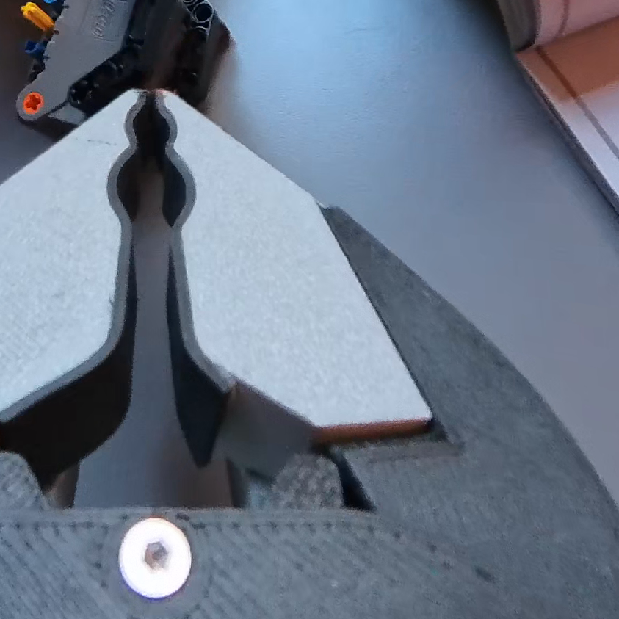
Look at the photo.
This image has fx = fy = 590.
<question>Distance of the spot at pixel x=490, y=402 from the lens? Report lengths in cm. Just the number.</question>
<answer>7.9</answer>
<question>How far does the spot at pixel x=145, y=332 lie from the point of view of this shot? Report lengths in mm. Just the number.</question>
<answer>164</answer>
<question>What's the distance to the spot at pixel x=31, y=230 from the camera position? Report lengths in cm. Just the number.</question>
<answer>8.3</answer>
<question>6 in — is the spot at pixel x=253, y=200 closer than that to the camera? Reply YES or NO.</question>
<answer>YES</answer>
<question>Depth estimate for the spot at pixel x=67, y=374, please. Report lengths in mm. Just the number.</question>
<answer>68</answer>
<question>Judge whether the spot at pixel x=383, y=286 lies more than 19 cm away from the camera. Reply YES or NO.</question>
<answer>NO</answer>
